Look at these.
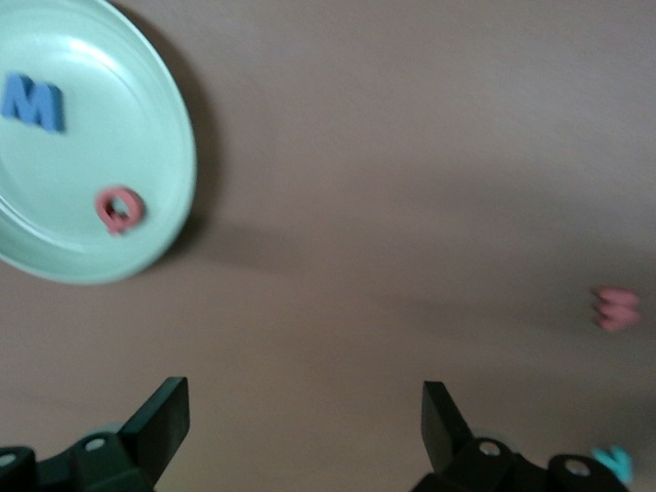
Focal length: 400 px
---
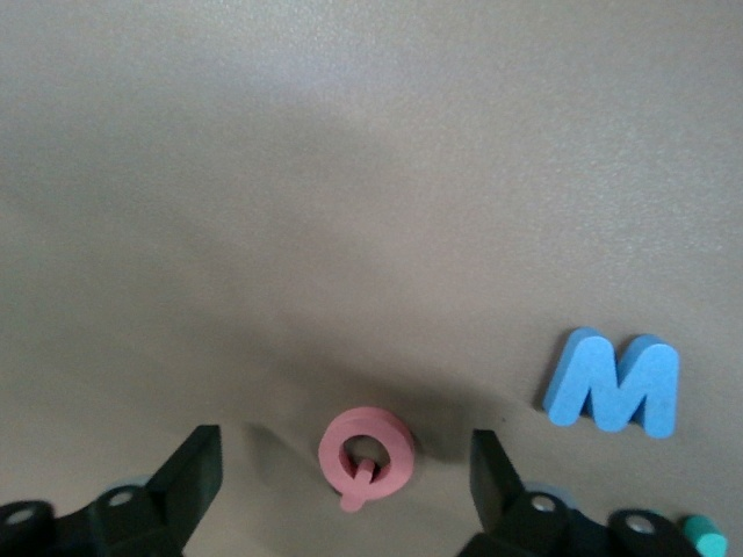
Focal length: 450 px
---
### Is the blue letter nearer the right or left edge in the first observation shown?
Left.

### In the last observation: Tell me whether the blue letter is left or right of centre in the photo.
Right.

